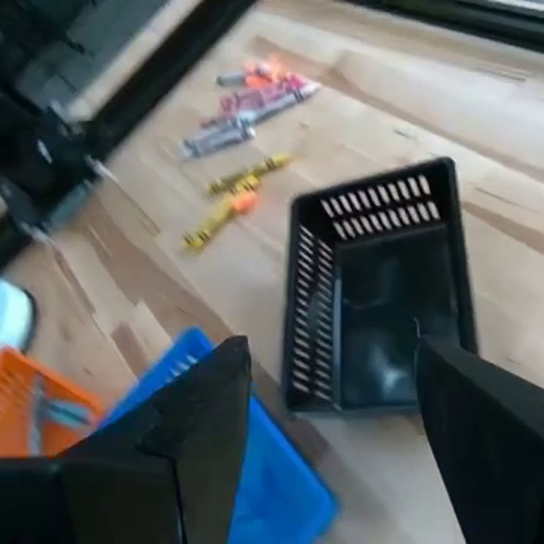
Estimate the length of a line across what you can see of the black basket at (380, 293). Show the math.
True size ≈ 15.0 cm
Edges: (359, 180), (385, 410)
Size in pixels = sqrt((385 - 359)^2 + (410 - 180)^2) = 231 px
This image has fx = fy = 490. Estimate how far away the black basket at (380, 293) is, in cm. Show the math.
Depth = focal length * true size / size in pixels = 490 * 15.0 / 231 = 31.8 cm
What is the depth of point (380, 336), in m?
0.328
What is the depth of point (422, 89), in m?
0.412
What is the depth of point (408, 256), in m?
0.344
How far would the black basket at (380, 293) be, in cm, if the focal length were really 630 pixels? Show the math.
Depth = focal length * true size / size in pixels = 630 * 15.0 / 231 = 40.9 cm
